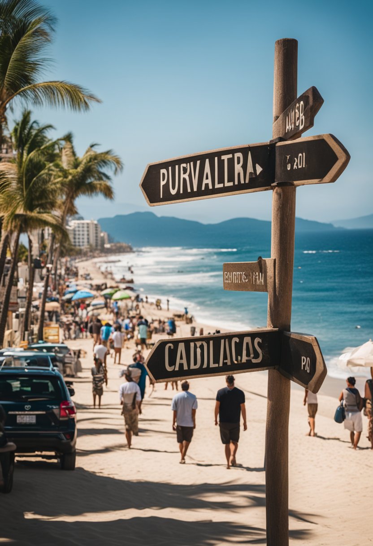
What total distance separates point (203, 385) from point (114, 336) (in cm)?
383

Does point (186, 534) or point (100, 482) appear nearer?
point (186, 534)

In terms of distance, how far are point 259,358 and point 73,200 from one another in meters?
28.8

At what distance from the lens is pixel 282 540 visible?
334 centimetres

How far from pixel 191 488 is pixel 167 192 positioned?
581cm

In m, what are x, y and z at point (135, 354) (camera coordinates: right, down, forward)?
(-1.22, 1.95, 13.61)

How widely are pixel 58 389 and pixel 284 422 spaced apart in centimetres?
528

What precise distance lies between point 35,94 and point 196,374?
10630 millimetres

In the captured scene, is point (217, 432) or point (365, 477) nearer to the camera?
point (365, 477)

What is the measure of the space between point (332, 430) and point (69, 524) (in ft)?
31.2

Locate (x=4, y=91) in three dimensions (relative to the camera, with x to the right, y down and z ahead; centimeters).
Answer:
(-389, -387, 1219)

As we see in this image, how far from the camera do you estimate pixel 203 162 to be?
3.38 meters

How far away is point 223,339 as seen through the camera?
3.20 metres

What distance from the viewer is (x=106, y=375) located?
58.4 ft

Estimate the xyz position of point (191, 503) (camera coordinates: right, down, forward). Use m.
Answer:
(0.06, 2.84, 7.06)

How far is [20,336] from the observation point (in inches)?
923

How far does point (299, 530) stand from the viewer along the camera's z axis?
6.04m

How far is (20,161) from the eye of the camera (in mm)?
17391

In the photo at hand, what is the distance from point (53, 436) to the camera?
7738 mm

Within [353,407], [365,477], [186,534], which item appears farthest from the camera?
[353,407]

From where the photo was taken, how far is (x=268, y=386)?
3418mm

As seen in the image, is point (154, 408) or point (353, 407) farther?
point (154, 408)

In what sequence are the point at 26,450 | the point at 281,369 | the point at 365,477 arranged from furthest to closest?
the point at 365,477, the point at 26,450, the point at 281,369
